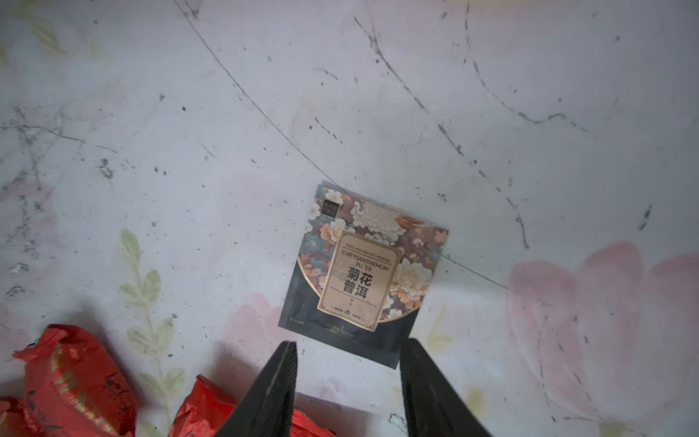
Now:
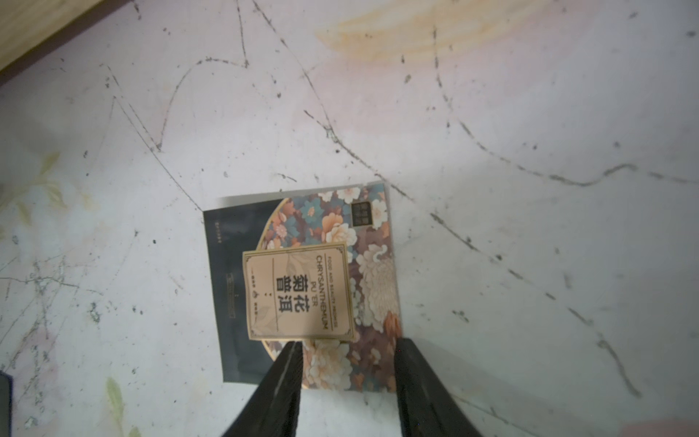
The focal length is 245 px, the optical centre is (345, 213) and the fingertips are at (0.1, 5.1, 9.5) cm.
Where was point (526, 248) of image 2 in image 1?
[493, 157]
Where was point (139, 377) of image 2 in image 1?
[160, 229]
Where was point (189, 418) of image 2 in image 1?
[212, 262]
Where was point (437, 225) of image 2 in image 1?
[441, 133]
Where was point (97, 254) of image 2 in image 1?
[109, 111]
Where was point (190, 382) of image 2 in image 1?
[215, 234]
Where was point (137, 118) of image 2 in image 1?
out of view
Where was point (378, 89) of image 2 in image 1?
[419, 17]
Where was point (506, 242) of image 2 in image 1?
[481, 152]
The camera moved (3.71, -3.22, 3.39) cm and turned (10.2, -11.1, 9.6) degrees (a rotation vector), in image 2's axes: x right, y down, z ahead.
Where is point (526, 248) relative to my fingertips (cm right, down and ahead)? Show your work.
Same point in image 1: (493, 157)
Lens distortion: small, but non-square pixels can throw off triangulation
Depth ≈ 8.6 cm
Right of the camera = (x - centre x) × depth / focal length = (526 - 345) × 8.6 / 245 = 6.4 cm
Down from the camera = (y - centre y) × depth / focal length = (248 - 213) × 8.6 / 245 = 1.2 cm
Offset = (right, down, depth) - fingertips = (6.4, 1.2, 8.6) - (0.1, 5.1, 9.5) = (6.3, -3.9, -0.9) cm
If I closed now, would that point be between the fingertips? no
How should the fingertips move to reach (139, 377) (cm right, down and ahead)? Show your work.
Same point in image 1: (160, 229)
Lens distortion: small
With the camera's turn undone = (160, 229) rotated by (-10.2, 11.1, -9.6) degrees = (229, 294)
Disparity in x = 229 - 139 = 90 px
Pixels from centre = 229 - 345 = -116 px
Depth = (focal length × move right - pixels from centre × move ahead) / disparity = (245 × 3.71 - (-116) × 3.39) / 90 = (908.95 - (-393.24)) / 90 = 1302.19 / 90 = 14.5 cm
Right of the camera ≈ -12.3 cm
Down from the camera ≈ 9.1 cm
Offset = (right, down, depth) - fingertips = (-12.3, 9.1, 14.5) - (0.1, 5.1, 9.5) = (-12.4, 4.0, 5.0) cm
If I closed now, would that point be between the fingertips? no
